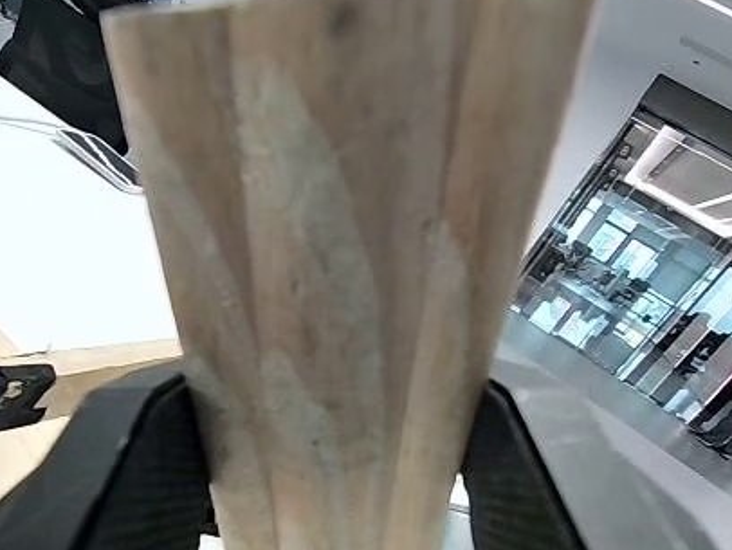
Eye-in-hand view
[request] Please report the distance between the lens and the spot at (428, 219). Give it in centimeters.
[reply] 6.2
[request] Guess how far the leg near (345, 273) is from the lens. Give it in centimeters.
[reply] 6.4
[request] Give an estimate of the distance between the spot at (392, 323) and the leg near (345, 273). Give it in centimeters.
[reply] 0.9
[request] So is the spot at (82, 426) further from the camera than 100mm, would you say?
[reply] no
